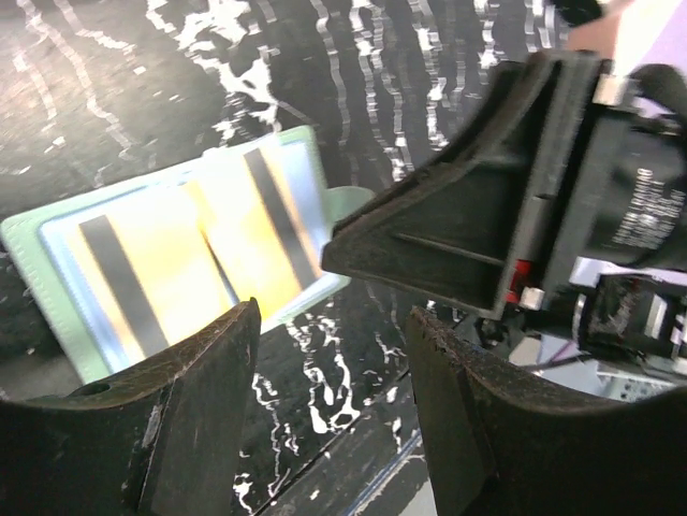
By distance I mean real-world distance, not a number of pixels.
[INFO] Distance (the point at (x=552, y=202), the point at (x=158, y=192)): 17.3 cm.
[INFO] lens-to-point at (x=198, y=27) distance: 20.3 cm.
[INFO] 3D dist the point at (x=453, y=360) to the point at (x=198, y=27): 19.8 cm.
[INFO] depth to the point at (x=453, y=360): 9.3 cm.
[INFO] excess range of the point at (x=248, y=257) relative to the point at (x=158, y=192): 3.2 cm.
